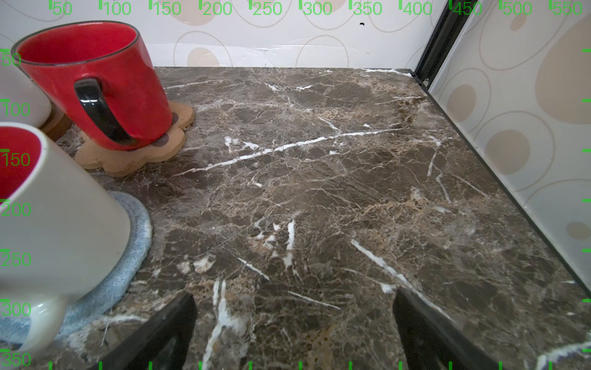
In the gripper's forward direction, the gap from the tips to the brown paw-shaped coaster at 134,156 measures 5.7 inches.
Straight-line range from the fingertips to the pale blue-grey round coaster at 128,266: 5.5 inches.
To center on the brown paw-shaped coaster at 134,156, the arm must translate left.
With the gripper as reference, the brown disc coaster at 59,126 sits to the left.
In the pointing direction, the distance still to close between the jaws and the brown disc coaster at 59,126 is 7.1 inches.
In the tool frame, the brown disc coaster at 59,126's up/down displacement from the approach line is 1.4 inches up.
